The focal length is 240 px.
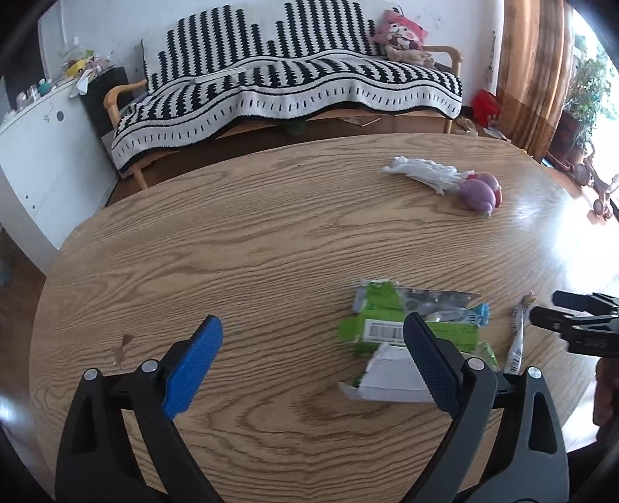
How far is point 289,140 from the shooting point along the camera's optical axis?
1.258 meters

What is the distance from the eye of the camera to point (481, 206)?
24.0cm

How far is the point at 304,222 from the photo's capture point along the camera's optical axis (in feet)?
0.870

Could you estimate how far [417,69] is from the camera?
0.757 meters

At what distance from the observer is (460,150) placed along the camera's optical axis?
1.202 feet

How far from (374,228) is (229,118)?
2.499 feet

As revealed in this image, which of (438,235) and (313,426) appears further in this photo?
(438,235)

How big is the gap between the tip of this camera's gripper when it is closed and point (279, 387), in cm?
8.3

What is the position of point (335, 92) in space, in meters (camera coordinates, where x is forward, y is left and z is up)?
(0.754, -0.096, 0.599)

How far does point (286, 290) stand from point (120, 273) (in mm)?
226

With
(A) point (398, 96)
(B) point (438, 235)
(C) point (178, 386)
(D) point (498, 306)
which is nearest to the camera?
(C) point (178, 386)

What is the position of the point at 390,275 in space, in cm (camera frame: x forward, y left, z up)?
(21.8, -7.7, -2.4)

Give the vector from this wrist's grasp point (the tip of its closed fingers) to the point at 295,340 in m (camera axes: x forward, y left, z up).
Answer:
(0.056, 0.012, -0.039)

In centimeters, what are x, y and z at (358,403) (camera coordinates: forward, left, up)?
(15.2, -3.7, -11.7)

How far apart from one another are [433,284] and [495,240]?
126 millimetres

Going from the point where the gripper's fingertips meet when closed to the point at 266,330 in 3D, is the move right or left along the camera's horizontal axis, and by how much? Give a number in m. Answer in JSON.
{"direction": "left", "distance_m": 0.037}

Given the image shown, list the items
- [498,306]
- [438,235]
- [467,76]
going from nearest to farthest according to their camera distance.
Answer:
[498,306] < [438,235] < [467,76]

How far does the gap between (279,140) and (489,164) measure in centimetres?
116.1

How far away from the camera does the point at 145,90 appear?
850 mm

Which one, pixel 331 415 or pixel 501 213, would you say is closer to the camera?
pixel 331 415

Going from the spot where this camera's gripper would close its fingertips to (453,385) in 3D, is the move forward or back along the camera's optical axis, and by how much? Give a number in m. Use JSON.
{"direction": "back", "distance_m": 0.072}

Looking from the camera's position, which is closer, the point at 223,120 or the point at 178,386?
the point at 178,386

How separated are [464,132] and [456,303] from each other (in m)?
1.723

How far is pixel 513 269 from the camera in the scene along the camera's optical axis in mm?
208

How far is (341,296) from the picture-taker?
20.9cm

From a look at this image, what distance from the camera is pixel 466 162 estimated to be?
34.0cm

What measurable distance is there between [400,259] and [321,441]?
0.183 metres
